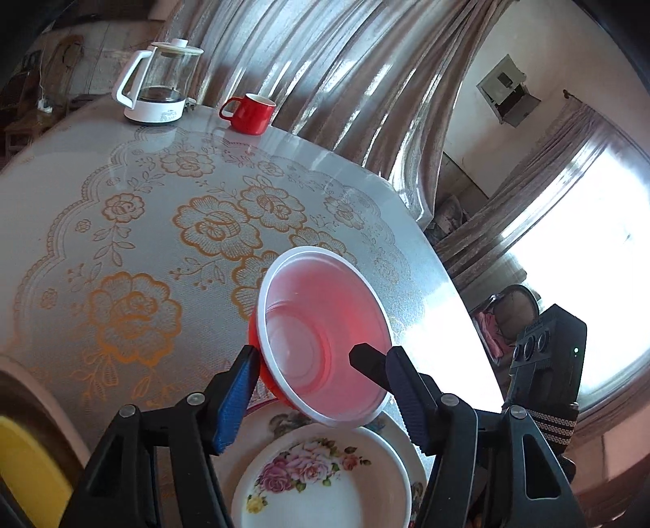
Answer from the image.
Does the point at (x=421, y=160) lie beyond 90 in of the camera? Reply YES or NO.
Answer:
NO
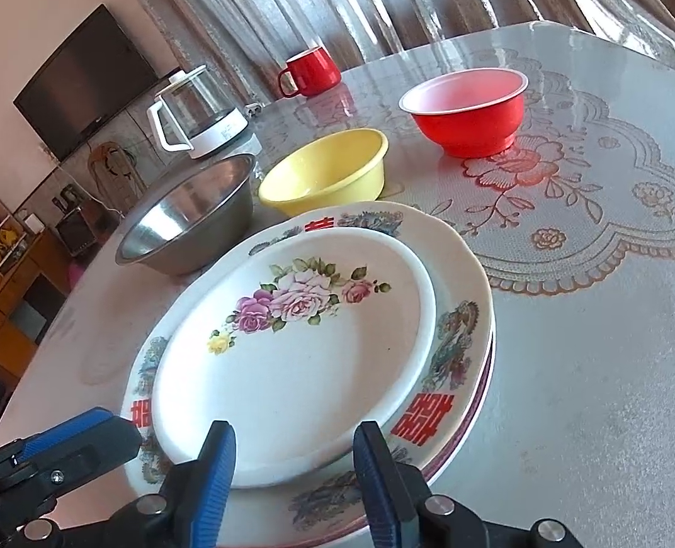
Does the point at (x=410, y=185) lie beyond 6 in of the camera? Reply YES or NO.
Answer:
YES
